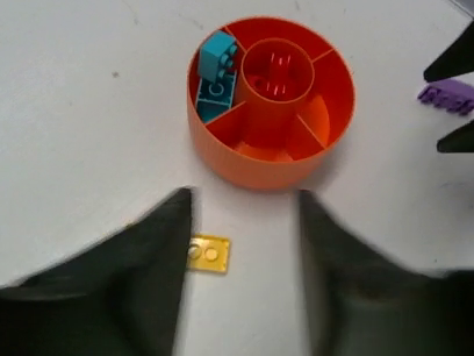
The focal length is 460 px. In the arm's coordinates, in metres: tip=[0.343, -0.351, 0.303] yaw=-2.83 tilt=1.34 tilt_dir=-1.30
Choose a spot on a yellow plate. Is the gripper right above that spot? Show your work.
Yellow plate: at (208, 251)
Where the gripper would land: (199, 304)
Offset right in the image ≈ 0.005 m
Offset up in the image ≈ 0.046 m
Image right, in the arm's axes = (cos(yaw), sin(yaw)) = (cos(-2.83), sin(-2.83)) = (-0.952, -0.307)
Image up, in the arm's axes = (-sin(yaw), cos(yaw)) = (0.307, -0.952)
Move = offset right × image right + offset up × image up = 0.005 × (-0.952, -0.307) + 0.046 × (0.307, -0.952) = (0.009, -0.045) m
Target = tip + move = (0.343, -0.351) + (0.009, -0.045) = (0.352, -0.396) m
Length of the move = √(0.009² + (-0.045)²) = 0.046 m
Lined up (within 0.02 m)? 0.046 ≥ 0.02, so no
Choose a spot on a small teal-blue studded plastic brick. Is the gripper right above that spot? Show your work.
Small teal-blue studded plastic brick: at (218, 49)
Where the gripper would land: (199, 304)
Offset right in the image ≈ -0.001 m
Offset up in the image ≈ 0.200 m
Image right, in the arm's axes = (cos(yaw), sin(yaw)) = (cos(-2.83), sin(-2.83)) = (-0.952, -0.307)
Image up, in the arm's axes = (-sin(yaw), cos(yaw)) = (0.307, -0.952)
Move = offset right × image right + offset up × image up = -0.001 × (-0.952, -0.307) + 0.200 × (0.307, -0.952) = (0.062, -0.190) m
Target = tip + move = (0.343, -0.351) + (0.062, -0.190) = (0.405, -0.541) m
Length of the move = √(0.062² + (-0.190)²) = 0.200 m
Lined up (within 0.02 m)? 0.200 ≥ 0.02, so no
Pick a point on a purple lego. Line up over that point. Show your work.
Purple lego: at (453, 95)
Where the gripper would land: (199, 304)
Offset right in the image ≈ 0.268 m
Offset up in the image ≈ 0.225 m
Image right, in the arm's axes = (cos(yaw), sin(yaw)) = (cos(-2.83), sin(-2.83)) = (-0.952, -0.307)
Image up, in the arm's axes = (-sin(yaw), cos(yaw)) = (0.307, -0.952)
Move = offset right × image right + offset up × image up = 0.268 × (-0.952, -0.307) + 0.225 × (0.307, -0.952) = (-0.186, -0.296) m
Target = tip + move = (0.343, -0.351) + (-0.186, -0.296) = (0.157, -0.647) m
Length of the move = √((-0.186)² + (-0.296)²) = 0.350 m
Lined up to begin with (within 0.02 m)? 0.350 ≥ 0.02, so no
